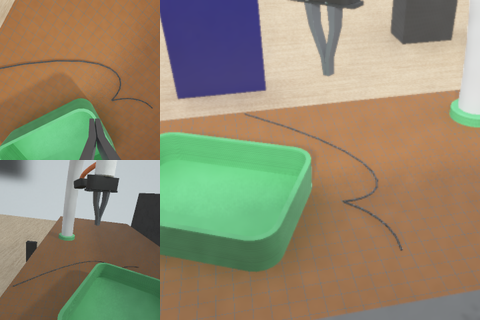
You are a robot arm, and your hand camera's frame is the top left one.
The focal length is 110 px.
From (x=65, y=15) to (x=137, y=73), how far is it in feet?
0.730

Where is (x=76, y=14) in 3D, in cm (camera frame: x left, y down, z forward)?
(0.7, -14.5, 23.7)

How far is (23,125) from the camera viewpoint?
30.4 centimetres

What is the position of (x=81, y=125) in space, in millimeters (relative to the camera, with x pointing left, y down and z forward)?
(-5, 132, 310)

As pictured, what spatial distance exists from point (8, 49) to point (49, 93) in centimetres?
14.0

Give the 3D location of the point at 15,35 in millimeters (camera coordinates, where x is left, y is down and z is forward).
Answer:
(145, -100, 246)

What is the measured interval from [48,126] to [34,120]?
0.140 ft

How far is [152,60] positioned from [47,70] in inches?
10.41

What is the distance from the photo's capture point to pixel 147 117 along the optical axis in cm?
31.0

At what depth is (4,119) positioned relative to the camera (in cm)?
30.2

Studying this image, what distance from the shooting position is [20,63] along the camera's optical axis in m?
0.263

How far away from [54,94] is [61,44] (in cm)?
12.8

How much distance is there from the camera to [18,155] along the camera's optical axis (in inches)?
12.58

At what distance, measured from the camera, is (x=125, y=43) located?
255 mm

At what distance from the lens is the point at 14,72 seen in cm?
26.8

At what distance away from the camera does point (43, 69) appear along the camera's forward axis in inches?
10.54

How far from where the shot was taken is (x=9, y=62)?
0.860 feet
